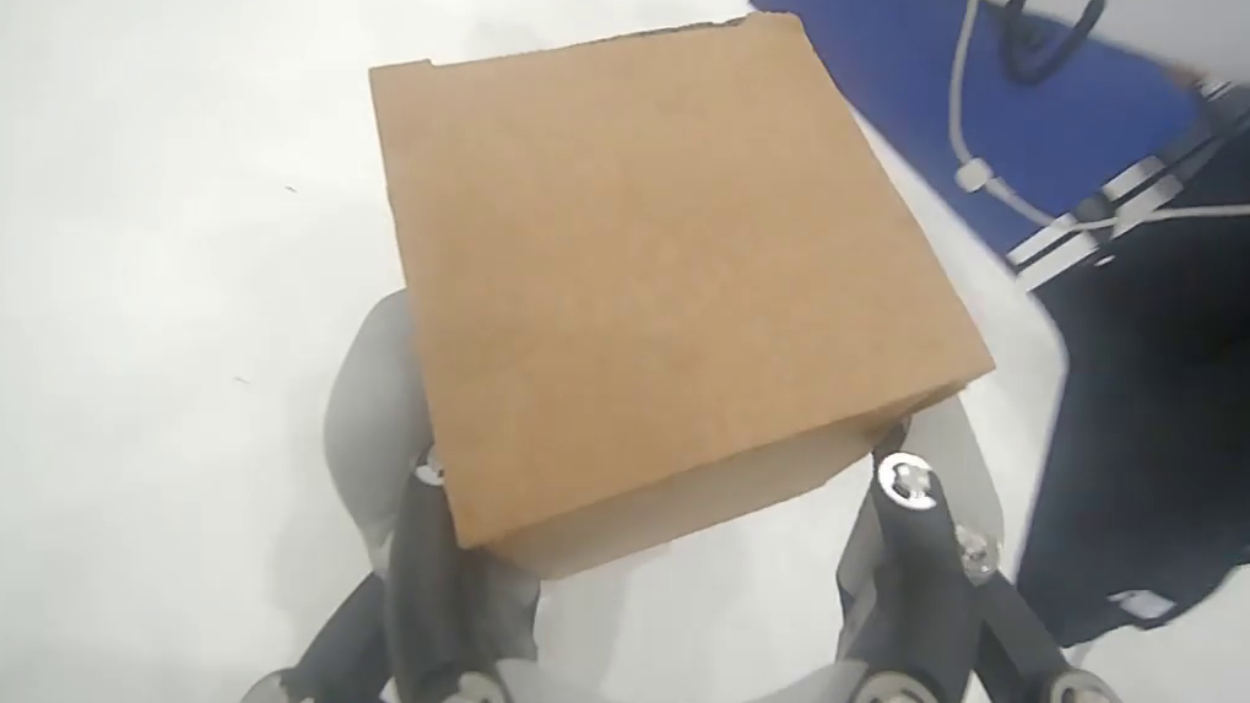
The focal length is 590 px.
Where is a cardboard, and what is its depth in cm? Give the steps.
Location: (676, 292)
Opposite edges: (416, 333), (919, 230)
Span in the image = sqrt((919 - 416)^2 + (333 - 230)^2) = 513 px
Physical span ≈ 7.5 cm
Depth = focal length * physical span / span in the image = 590 * 7.5 / 513 = 8.6 cm
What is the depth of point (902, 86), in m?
0.572
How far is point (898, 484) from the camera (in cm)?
8.3
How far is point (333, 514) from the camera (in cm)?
16.6
